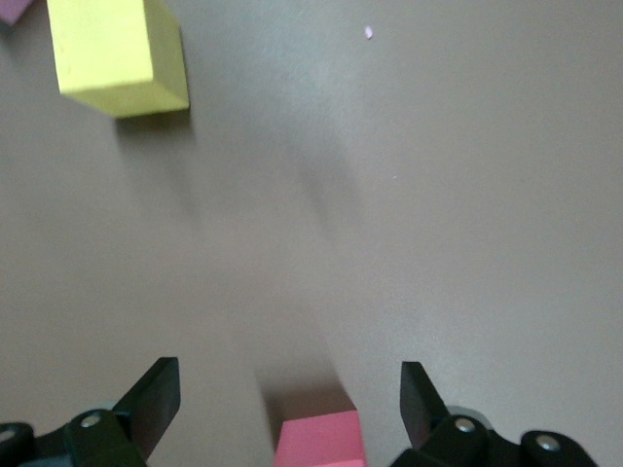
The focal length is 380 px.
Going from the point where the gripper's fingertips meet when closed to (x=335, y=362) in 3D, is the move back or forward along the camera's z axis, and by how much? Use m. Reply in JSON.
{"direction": "forward", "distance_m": 0.127}

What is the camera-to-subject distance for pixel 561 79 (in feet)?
0.885

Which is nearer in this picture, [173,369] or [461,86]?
[173,369]

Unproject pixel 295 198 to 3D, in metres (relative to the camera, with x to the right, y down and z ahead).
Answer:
(-0.014, -0.029, 0.284)

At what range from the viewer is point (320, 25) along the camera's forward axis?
0.902 ft

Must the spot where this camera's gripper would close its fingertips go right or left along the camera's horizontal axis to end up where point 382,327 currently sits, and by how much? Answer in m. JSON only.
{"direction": "right", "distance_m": 0.062}

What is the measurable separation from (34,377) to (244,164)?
24.2cm

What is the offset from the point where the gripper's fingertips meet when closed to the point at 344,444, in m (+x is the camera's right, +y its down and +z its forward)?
(0.030, 0.078, 0.090)

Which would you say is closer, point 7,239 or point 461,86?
point 461,86

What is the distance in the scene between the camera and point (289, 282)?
28.9cm

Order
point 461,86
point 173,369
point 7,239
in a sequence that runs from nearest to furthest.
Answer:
point 173,369 < point 461,86 < point 7,239

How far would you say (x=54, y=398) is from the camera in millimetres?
303

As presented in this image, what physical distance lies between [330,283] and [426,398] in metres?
0.169

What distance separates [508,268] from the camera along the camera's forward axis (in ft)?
0.920

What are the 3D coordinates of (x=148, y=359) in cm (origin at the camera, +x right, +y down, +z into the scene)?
(-13.2, 9.7, 29.8)

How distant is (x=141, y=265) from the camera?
0.961 feet

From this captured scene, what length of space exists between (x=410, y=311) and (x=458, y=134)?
136mm

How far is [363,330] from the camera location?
289mm

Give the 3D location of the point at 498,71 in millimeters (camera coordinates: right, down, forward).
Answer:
(134, -121, 271)

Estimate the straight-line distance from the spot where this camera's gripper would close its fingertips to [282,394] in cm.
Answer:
14.5

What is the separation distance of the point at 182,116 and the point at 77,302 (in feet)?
0.553

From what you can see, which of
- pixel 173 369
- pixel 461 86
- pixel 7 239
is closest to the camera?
pixel 173 369

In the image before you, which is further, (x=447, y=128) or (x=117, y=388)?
(x=117, y=388)

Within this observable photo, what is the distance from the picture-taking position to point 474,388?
11.33 inches

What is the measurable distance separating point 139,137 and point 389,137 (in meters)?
0.189

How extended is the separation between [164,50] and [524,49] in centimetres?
25.1

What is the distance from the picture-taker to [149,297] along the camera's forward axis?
0.965 ft
